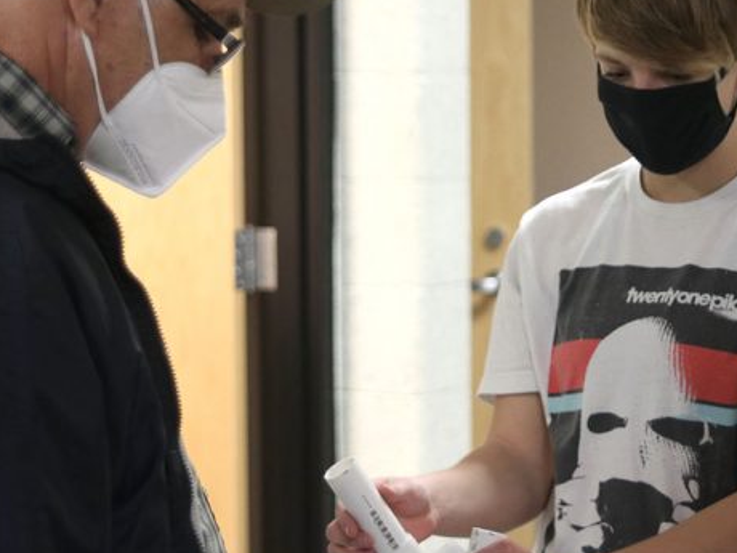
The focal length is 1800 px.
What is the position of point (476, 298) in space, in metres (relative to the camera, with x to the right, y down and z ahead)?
(0.22, 0.05, 3.63)

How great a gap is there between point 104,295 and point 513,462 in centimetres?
77

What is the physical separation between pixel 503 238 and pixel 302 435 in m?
0.58

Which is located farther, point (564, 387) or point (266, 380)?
point (266, 380)

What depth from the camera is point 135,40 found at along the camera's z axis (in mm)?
1452

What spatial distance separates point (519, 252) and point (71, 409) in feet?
2.72

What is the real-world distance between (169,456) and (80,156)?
266 millimetres

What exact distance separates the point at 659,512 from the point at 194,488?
0.56 m

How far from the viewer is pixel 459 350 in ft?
11.6

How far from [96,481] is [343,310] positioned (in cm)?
225

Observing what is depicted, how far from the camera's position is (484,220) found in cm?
366

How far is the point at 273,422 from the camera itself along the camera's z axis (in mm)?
3522

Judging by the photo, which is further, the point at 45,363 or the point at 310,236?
the point at 310,236

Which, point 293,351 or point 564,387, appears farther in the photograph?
point 293,351

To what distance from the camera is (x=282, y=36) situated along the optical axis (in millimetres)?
3431

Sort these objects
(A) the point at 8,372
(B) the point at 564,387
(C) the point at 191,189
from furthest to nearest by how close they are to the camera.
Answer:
(C) the point at 191,189, (B) the point at 564,387, (A) the point at 8,372

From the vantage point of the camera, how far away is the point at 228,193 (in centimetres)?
347

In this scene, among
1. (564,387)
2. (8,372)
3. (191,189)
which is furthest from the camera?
(191,189)

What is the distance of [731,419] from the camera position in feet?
5.92

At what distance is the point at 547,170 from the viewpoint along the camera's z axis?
4.82 m

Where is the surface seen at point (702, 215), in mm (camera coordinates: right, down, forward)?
(349, -64, 1867)

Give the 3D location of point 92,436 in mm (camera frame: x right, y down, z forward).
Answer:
(-192, 111, 1267)

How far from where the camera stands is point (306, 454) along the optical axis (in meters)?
3.51
